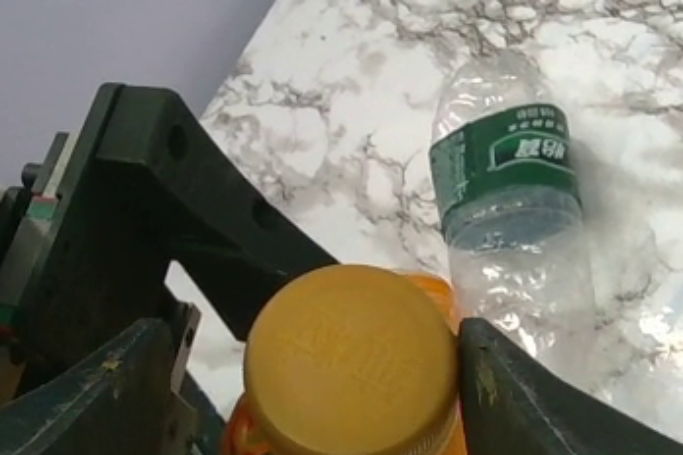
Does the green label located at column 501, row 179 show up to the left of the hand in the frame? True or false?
False.
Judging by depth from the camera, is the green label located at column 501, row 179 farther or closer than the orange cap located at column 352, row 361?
Farther.
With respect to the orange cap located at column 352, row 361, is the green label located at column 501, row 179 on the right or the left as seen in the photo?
Right.
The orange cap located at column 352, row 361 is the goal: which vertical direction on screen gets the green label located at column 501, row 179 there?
Down.
